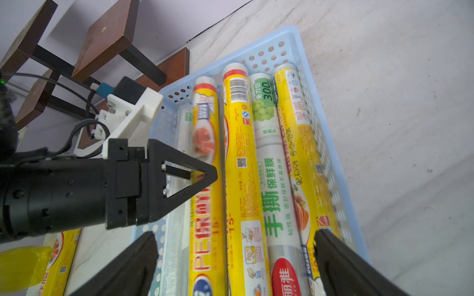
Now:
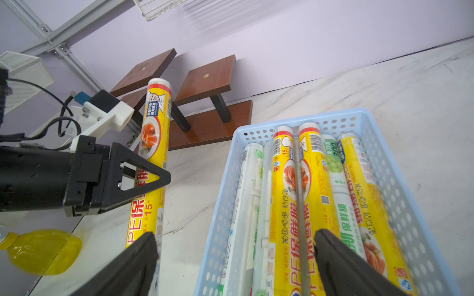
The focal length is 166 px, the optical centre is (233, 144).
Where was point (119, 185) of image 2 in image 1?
moved
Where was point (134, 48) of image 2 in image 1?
out of view
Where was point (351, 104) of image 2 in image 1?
[293, 22]
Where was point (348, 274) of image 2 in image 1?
on the gripper
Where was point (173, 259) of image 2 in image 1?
hidden
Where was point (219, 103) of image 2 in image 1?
[141, 62]
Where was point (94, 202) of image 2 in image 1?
moved
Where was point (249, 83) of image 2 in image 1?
[175, 25]
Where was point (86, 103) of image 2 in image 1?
moved
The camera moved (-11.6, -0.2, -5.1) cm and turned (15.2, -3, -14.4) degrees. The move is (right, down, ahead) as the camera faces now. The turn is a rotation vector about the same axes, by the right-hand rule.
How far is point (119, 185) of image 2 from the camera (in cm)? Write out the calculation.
Match in image 1: it moved, so can't triangulate
Depth: about 18.9 cm
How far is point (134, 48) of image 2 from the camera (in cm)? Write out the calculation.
Match in image 1: out of view, so can't triangulate
Depth: about 54.5 cm
